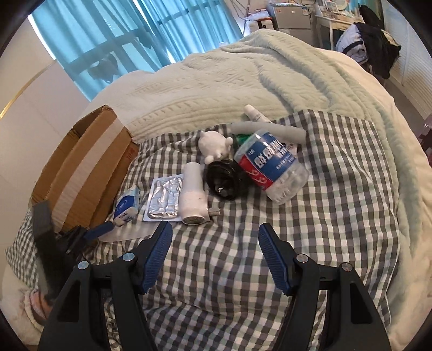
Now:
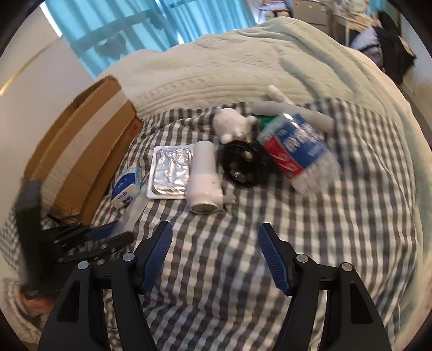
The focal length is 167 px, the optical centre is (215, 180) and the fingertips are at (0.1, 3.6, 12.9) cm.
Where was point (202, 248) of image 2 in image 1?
[194, 253]
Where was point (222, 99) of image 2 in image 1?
[206, 122]
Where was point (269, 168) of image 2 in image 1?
[247, 182]
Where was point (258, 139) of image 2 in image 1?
[234, 158]
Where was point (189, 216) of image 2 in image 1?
[182, 227]
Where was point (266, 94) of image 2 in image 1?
[245, 114]
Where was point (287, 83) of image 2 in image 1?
[263, 100]
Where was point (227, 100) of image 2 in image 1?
[210, 122]
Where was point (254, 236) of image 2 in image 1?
[236, 241]
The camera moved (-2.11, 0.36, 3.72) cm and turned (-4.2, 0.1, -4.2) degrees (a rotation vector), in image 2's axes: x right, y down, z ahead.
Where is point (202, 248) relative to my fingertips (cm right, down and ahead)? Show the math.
Match in image 1: (194, 253)
Lens distortion: too large to triangulate
Estimated depth ≈ 17.4 cm
Right of the camera ≈ -1.5 cm
Down from the camera ≈ 7.5 cm
From the fingertips = (right, down, depth) - fingertips = (-1.5, 7.5, 17.4) - (0.1, 3.6, 12.9) = (-1.6, 3.9, 4.5) cm
Between the fingers? no
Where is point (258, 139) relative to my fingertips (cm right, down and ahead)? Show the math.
Match in image 1: (234, 158)
Lens distortion: too large to triangulate
Estimated depth ≈ 18.3 cm
Right of the camera ≈ 4.9 cm
Down from the camera ≈ -4.7 cm
From the fingertips = (right, down, depth) - fingertips = (4.9, -4.7, 18.3) - (0.1, 3.6, 12.9) = (4.8, -8.3, 5.4) cm
Between the fingers? no
